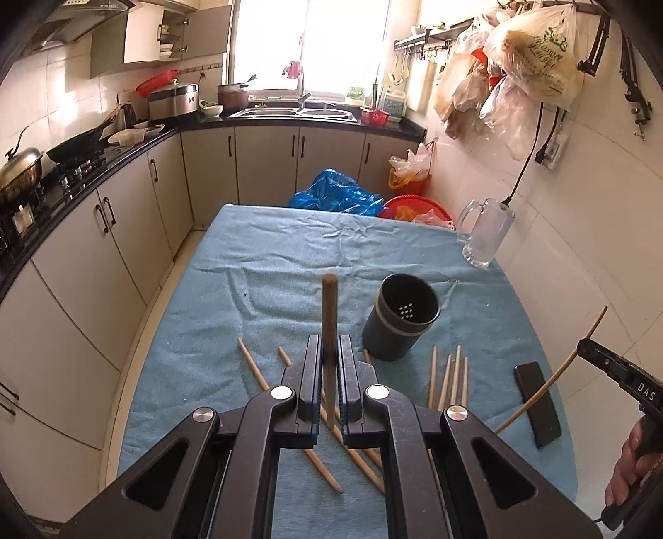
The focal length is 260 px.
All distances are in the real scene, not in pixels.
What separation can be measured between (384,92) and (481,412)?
187.3 centimetres

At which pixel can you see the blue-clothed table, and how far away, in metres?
(290, 257), 0.476 metres

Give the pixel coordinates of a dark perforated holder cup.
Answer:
(400, 317)

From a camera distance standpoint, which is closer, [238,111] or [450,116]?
[450,116]

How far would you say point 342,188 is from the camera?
894mm

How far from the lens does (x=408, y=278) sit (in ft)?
1.07

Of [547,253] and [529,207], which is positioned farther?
[529,207]

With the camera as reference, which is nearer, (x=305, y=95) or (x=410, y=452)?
(x=410, y=452)

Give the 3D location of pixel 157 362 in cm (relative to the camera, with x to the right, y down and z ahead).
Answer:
(-23.9, 11.9, 28.1)

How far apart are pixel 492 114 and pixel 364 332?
2.325ft

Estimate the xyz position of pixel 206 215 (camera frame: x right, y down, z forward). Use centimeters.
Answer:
(-86.1, -42.6, 159.3)

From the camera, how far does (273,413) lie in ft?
0.22

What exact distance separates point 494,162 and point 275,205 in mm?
1277

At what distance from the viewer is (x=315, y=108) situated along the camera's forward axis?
1497 mm

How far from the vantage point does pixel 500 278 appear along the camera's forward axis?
1.709 feet

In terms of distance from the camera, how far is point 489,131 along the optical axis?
0.69 m

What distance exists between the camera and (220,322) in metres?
0.35

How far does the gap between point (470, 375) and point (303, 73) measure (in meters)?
1.78

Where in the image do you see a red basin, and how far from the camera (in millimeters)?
(414, 205), 998 millimeters

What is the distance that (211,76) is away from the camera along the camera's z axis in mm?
1295

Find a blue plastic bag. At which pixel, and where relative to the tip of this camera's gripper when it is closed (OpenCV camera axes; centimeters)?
(336, 195), offset (2.4, -33.6, 78.6)

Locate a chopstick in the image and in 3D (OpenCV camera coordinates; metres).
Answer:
(330, 307), at (0.000, 0.013, 0.110)
